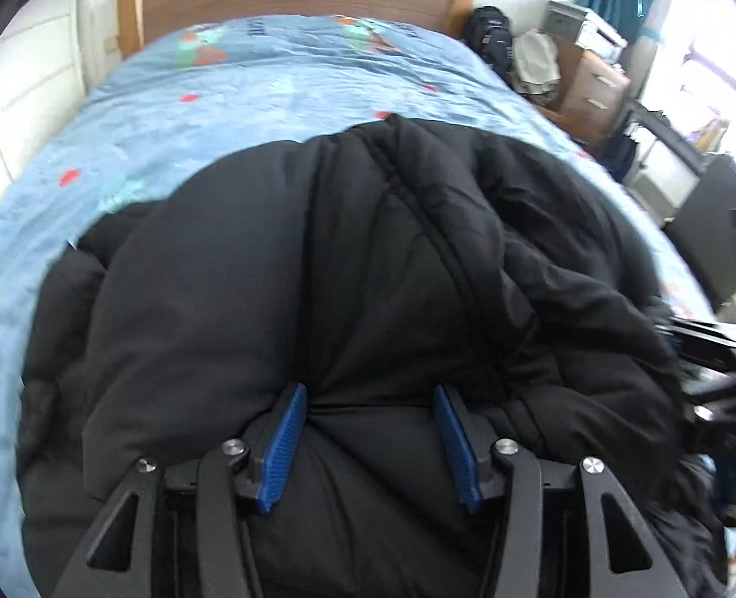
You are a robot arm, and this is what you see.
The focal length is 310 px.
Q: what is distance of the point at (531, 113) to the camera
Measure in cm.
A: 67 centimetres
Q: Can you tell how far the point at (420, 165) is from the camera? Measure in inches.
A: 5 inches
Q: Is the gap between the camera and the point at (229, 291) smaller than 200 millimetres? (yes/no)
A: Yes
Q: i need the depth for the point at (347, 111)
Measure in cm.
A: 44 centimetres
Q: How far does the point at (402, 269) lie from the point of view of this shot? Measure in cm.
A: 11 centimetres
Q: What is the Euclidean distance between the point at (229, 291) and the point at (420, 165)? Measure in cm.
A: 10 centimetres
